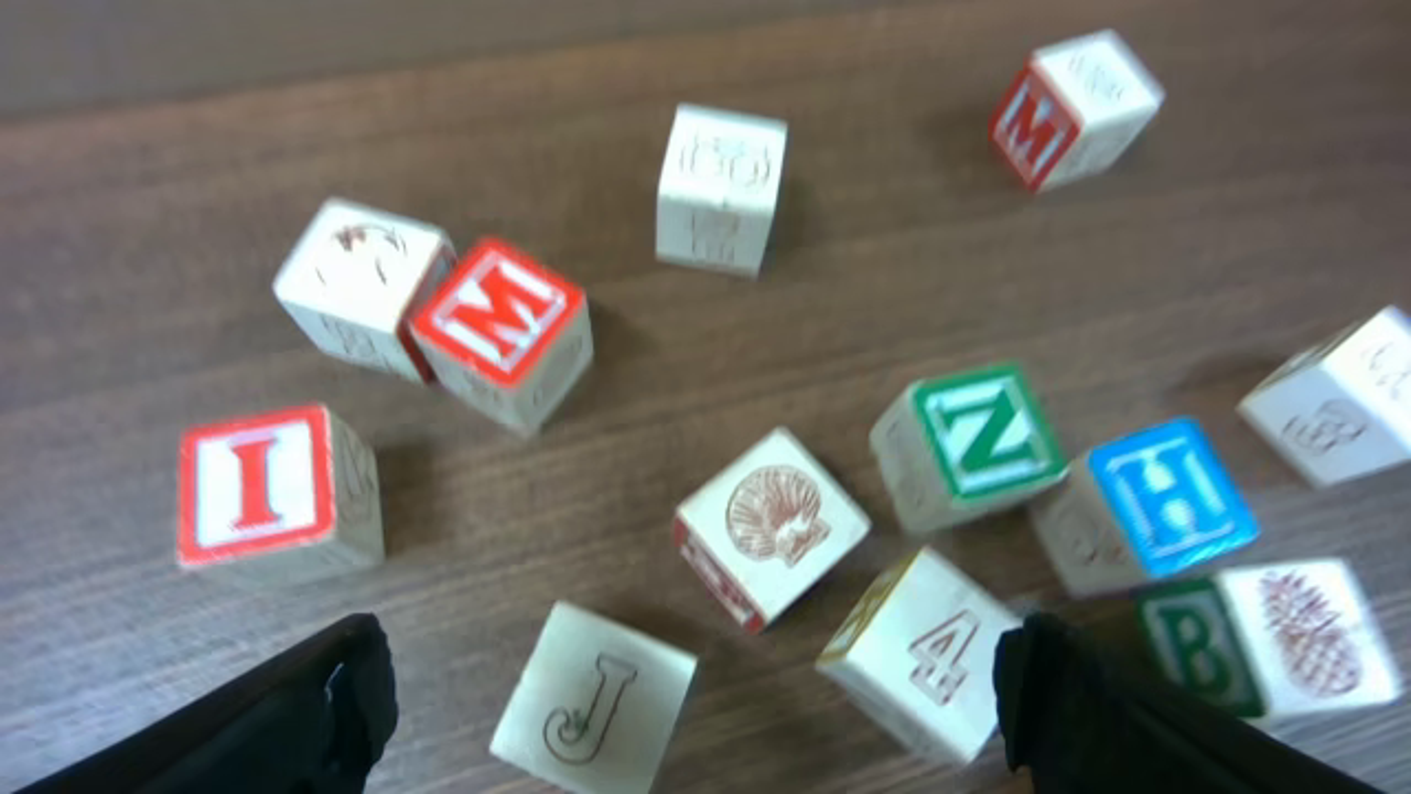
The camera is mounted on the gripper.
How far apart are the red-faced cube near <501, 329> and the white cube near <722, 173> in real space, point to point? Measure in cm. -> 6.9 cm
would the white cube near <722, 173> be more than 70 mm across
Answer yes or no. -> no
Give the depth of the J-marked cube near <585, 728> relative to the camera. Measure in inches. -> 5.1 in
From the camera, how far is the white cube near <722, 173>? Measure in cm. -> 18.3 cm
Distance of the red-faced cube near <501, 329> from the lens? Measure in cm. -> 16.1 cm
